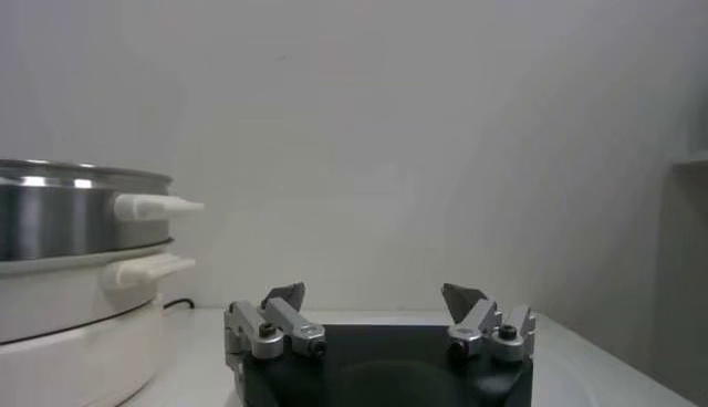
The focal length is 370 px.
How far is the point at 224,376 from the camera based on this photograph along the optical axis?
0.395m

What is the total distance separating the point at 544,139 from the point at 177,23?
0.710 meters

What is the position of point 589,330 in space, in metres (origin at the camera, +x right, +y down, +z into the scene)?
(0.433, 0.229, 0.682)

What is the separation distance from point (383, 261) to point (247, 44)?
47.1 centimetres

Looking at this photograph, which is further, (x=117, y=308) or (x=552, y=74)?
(x=552, y=74)

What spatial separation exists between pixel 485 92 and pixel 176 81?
22.42 inches

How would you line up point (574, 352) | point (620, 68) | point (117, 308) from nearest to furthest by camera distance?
point (117, 308) < point (574, 352) < point (620, 68)

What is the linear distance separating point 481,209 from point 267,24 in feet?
1.709

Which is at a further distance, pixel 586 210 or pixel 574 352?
pixel 586 210

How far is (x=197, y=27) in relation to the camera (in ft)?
2.201

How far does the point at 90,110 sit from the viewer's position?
679 millimetres

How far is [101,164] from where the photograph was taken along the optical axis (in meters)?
0.682

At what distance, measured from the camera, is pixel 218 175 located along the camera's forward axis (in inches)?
26.80

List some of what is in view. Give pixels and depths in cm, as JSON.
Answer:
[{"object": "steamer wall", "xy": [55, 209], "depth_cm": 27.5}]

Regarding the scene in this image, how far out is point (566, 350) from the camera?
50.8 centimetres

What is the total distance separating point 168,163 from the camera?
0.681 m

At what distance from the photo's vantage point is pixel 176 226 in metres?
0.683

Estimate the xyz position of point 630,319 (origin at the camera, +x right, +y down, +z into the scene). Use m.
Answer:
(0.510, 0.208, 0.682)
